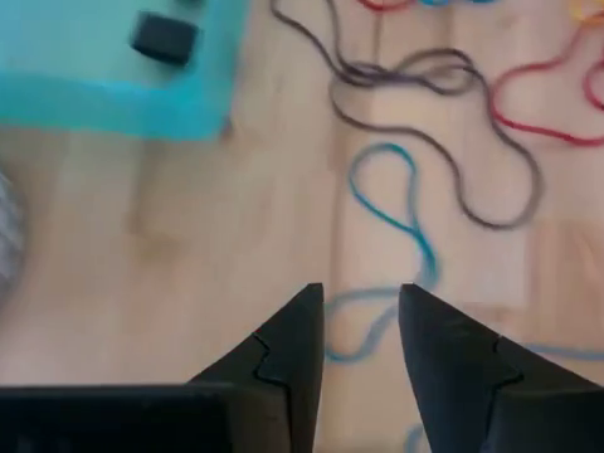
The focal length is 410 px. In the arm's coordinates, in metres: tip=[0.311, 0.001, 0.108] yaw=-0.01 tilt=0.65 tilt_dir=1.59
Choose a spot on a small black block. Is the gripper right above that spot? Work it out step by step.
Small black block: at (164, 38)
Where the gripper would land: (350, 328)
Offset right in the picture ~ -0.104 m
Offset up in the picture ~ 0.157 m
Picture right, in the arm's axes = (cos(yaw), sin(yaw)) = (cos(-0.01), sin(-0.01)) = (1.000, -0.010)
Picture up, in the arm's axes = (-sin(yaw), cos(yaw)) = (0.010, 1.000)
Move = offset right * picture right + offset up * picture up = -0.104 * (1.000, -0.010) + 0.157 * (0.010, 1.000) = (-0.102, 0.158) m
Goal = tip + move = (0.311, 0.001) + (-0.102, 0.158) = (0.209, 0.159) m
Length of the move = sqrt((-0.102)**2 + 0.158**2) = 0.188 m
Lined up (within 0.02 m)? 0.188 >= 0.02, so no
